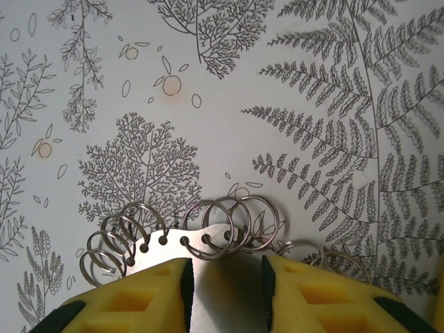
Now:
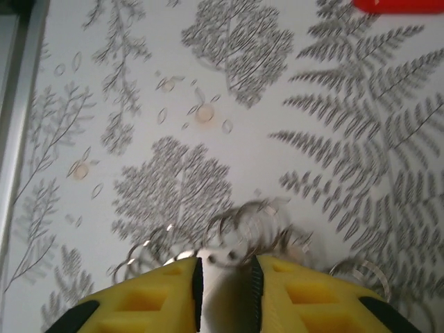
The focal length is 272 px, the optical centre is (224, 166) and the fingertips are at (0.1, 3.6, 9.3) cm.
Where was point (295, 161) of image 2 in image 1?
[270, 140]
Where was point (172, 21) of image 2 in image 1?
out of view
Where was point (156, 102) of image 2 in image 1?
[119, 73]
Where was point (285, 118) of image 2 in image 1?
[261, 90]
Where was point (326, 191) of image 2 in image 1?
[303, 175]
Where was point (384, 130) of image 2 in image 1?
[376, 105]
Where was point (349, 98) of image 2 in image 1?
[338, 66]
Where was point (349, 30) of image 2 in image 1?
out of view
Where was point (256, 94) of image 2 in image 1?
[229, 62]
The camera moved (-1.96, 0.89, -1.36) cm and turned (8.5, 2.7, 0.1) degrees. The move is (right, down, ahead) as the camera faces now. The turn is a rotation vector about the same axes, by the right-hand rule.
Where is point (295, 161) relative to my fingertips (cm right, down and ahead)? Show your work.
In image 1: (270, 140)
Lens distortion: small
With the camera's turn undone = (270, 140) rotated by (-8.5, -2.7, -0.1) degrees = (257, 180)
Disparity in x = 257 − 295 = -38 px
Pixels from centre = 257 − 224 = 33 px
Depth = (focal length × move right − pixels from centre × move ahead) / disparity = (272 × (-1.96) − 33 × (-1.36)) / (-38) = (-533.12 − (-44.88)) / (-38) = -488.24 / (-38) = 12.8 cm
Right of the camera = (x − centre x) × depth / focal length = (295 − 224) × 12.8 / 272 = 3.3 cm
Down from the camera = (y − centre y) × depth / focal length = (161 − 166) × 12.8 / 272 = -0.2 cm
From the fingertips = (right, down, depth) − fingertips = (3.3, -0.2, 12.8) − (0.1, 3.6, 9.3) = (3.2, -3.8, 3.5) cm
Would closing now pinch that exact spot? no
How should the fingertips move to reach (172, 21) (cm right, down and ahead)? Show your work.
In image 1: out of view, so can't triangulate
Depth by eye ≈ 15.0 cm
Right of the camera = (x − centre x) × depth / focal length = (172 − 224) × 15.0 / 272 = -2.9 cm
Down from the camera = (y − centre y) × depth / focal length = (21 − 166) × 15.0 / 272 = -8.0 cm
From the fingertips = (right, down, depth) − fingertips = (-2.9, -8.0, 15.0) − (0.1, 3.6, 9.3) = (-3.0, -11.6, 5.7) cm
Would closing now pinch that exact spot? no
